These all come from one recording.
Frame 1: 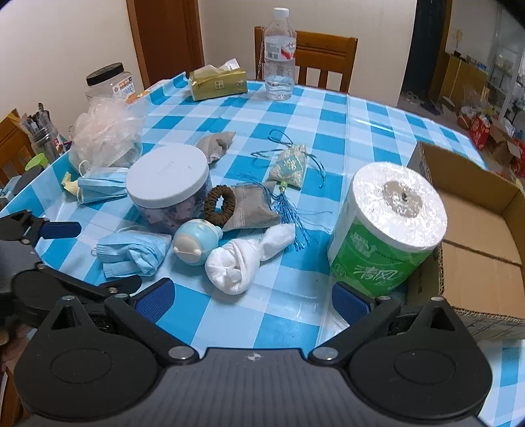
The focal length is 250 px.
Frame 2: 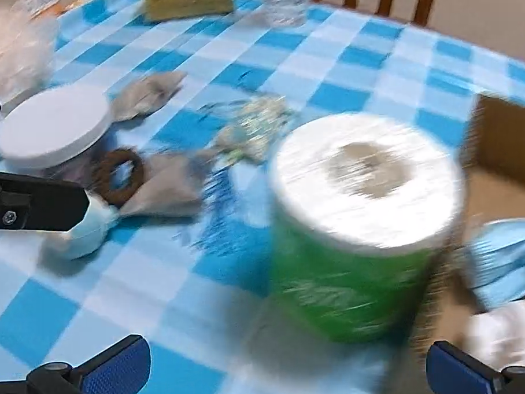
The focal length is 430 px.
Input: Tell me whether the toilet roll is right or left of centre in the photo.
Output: Right
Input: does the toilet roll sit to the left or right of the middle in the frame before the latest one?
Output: Right
